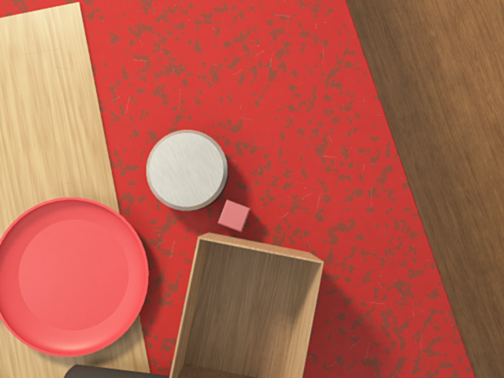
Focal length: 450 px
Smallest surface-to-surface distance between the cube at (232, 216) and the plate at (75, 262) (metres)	0.08 metres
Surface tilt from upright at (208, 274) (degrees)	90°
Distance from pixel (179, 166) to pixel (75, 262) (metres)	0.16 metres
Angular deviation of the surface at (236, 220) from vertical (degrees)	90°
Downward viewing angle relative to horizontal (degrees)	87°
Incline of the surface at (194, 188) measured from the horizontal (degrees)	0°
